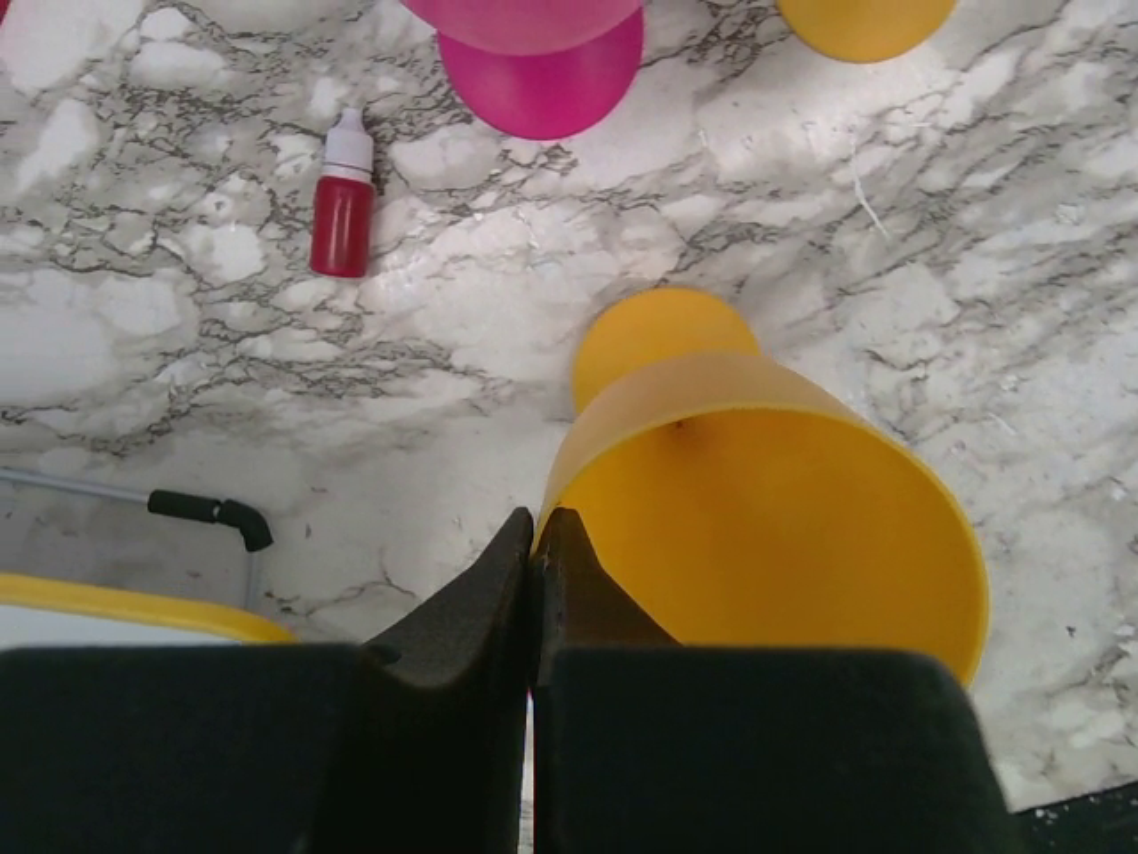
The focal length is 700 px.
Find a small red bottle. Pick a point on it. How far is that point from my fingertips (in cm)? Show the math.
Where the fingertips would meet: at (541, 523), depth: about 14.9 cm
Small red bottle: at (345, 194), depth: about 24.7 cm
Forward = object depth - fingertip depth = 24.7 - 14.9 = 9.8 cm
Right of the fingertips: about -7.5 cm
Down from the fingertips: about -10.4 cm
Straight-line distance = sqrt(forward^2 + right^2 + down^2) = sqrt(9.8^2 + (-7.5)^2 + (-10.4)^2) = 16.1 cm
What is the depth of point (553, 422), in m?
0.287
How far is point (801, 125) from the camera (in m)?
0.260
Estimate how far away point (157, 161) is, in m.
0.260
